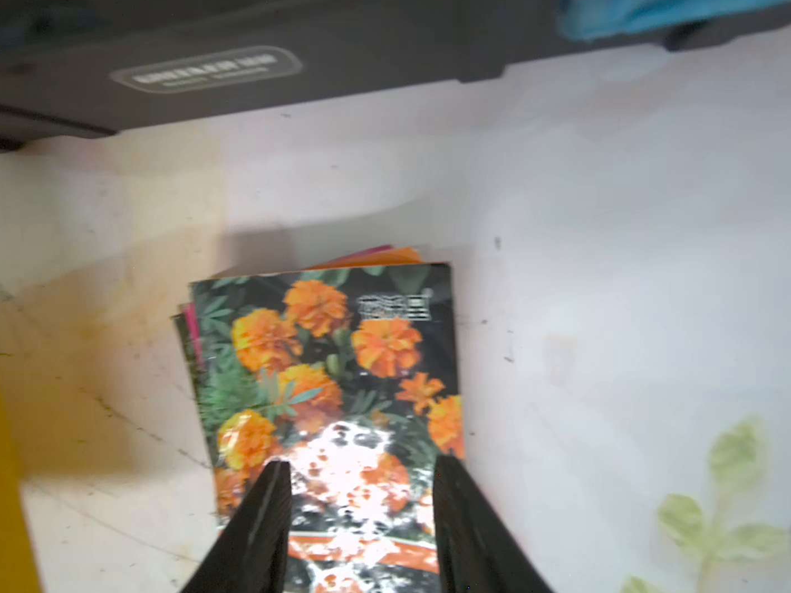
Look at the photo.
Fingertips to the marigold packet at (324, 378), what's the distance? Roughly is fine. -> 5 centimetres
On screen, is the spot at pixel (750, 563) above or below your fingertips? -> below
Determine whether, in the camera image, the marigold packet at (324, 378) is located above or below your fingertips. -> above
